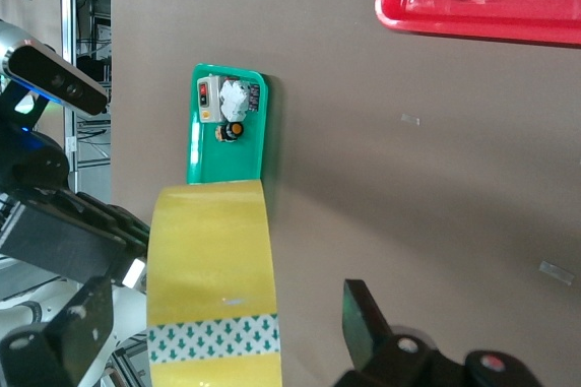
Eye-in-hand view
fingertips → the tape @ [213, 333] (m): 0.019
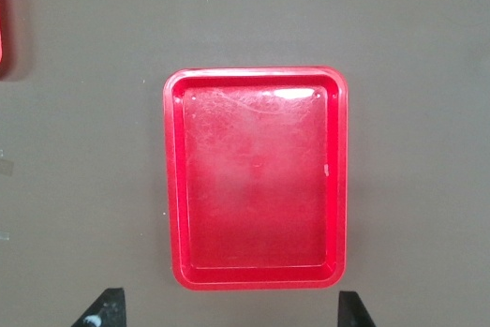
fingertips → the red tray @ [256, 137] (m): 0.405
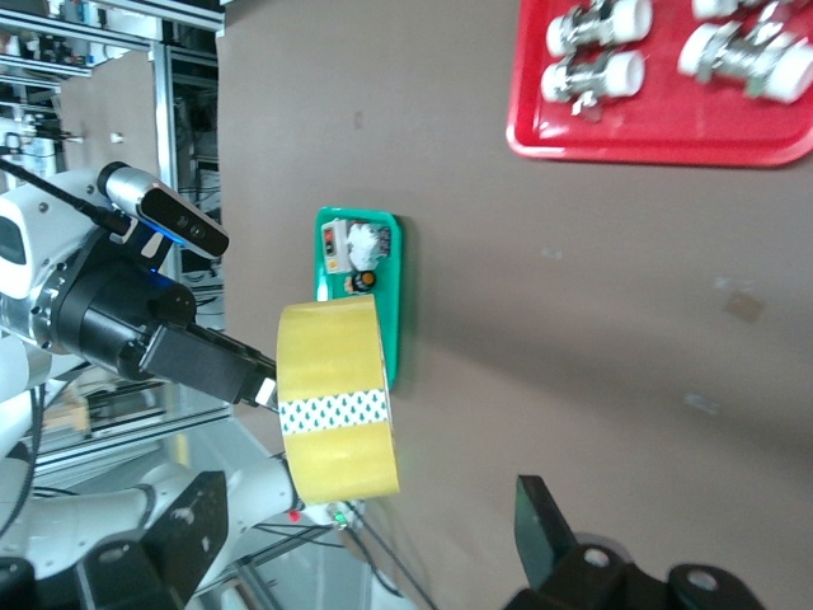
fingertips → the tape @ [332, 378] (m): 0.085
